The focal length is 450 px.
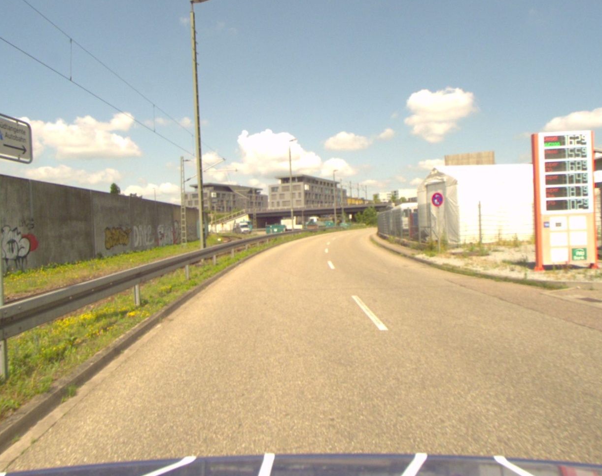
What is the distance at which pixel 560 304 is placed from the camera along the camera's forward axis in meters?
9.05

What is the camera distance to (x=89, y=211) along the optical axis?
24142 millimetres

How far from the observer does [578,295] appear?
1009cm

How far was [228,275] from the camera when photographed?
14.5 m

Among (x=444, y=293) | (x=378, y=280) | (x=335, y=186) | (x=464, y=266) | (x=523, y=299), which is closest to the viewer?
(x=523, y=299)

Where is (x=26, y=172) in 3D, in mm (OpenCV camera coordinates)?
(-2740, -648, 4263)

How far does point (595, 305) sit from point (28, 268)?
64.1 feet

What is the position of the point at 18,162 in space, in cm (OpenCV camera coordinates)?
(-297, -79, 447)

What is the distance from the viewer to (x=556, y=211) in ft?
39.4

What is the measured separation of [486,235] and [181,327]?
55.7 ft

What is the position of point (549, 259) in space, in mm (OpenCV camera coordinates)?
(6323, 547, 12035)

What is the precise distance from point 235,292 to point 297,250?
17.1m

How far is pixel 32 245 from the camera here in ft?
61.2

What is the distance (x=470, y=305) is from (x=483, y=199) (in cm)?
1304

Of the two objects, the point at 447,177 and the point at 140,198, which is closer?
the point at 447,177

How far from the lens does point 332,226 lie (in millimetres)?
71150

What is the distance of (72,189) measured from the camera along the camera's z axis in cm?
2228

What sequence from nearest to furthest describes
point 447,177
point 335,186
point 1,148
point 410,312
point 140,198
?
point 1,148 < point 410,312 < point 447,177 < point 140,198 < point 335,186

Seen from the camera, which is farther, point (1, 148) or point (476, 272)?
point (476, 272)

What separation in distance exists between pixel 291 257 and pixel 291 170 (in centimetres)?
2508

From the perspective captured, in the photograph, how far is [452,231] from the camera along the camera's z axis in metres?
21.4

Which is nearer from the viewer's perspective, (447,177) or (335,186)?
(447,177)

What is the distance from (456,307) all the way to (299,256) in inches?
546
